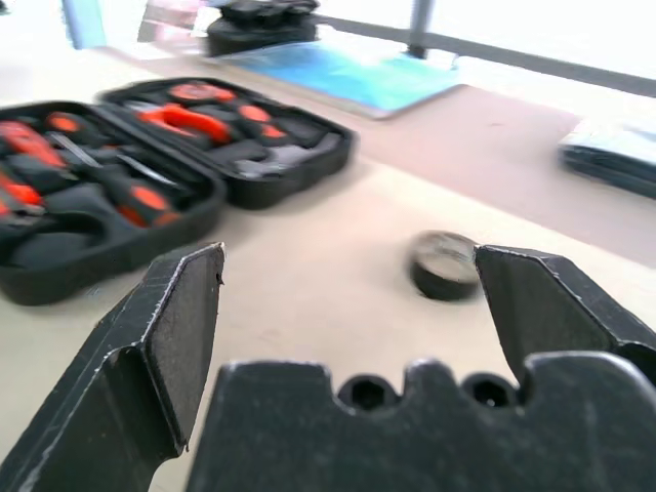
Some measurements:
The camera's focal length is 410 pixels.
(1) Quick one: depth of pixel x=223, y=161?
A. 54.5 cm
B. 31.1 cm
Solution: B. 31.1 cm
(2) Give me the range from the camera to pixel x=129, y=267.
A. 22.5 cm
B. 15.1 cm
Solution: A. 22.5 cm
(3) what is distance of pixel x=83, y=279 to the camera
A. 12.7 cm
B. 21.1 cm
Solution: B. 21.1 cm
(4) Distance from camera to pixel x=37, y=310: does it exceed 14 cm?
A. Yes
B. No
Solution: A. Yes
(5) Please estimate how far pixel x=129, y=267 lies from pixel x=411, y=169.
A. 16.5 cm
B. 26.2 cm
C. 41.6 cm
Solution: B. 26.2 cm
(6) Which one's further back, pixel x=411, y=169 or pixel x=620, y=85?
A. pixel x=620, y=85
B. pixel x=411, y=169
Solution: A. pixel x=620, y=85
